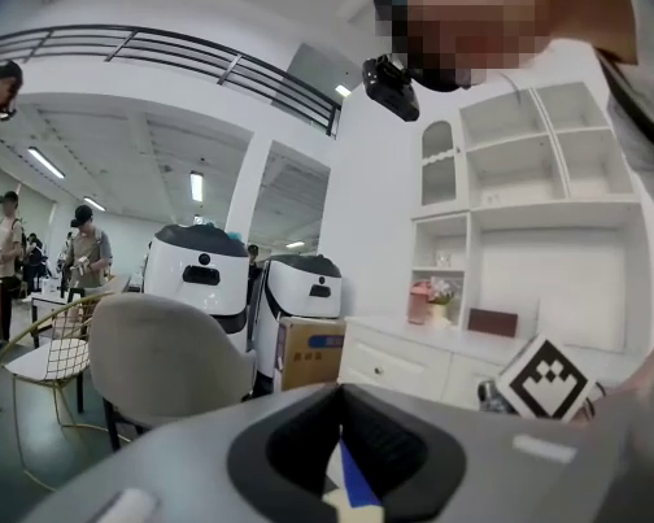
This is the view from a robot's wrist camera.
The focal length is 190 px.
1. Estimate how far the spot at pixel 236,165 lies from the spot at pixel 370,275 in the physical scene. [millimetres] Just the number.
2603
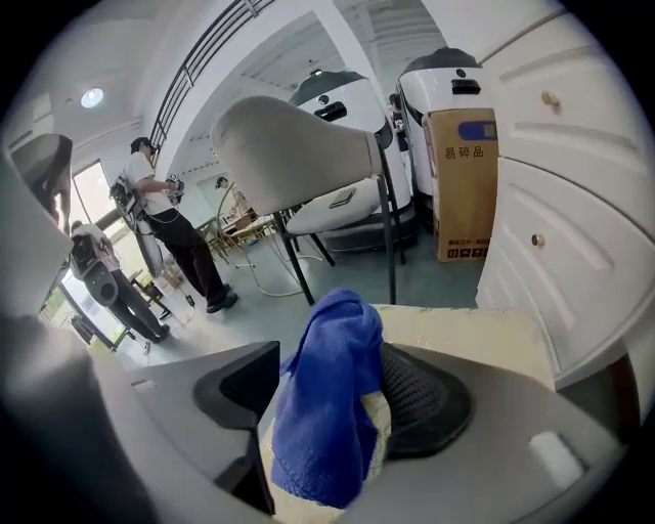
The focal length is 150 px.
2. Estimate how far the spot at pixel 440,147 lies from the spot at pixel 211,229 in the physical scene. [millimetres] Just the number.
2810
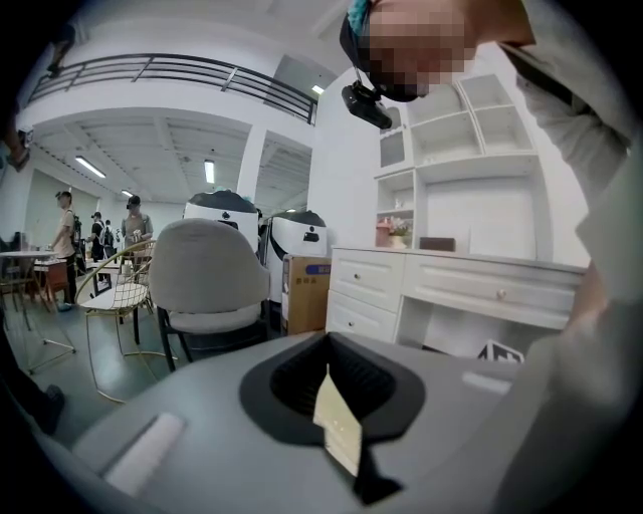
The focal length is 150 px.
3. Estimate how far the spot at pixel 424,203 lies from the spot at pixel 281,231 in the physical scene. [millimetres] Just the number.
1113
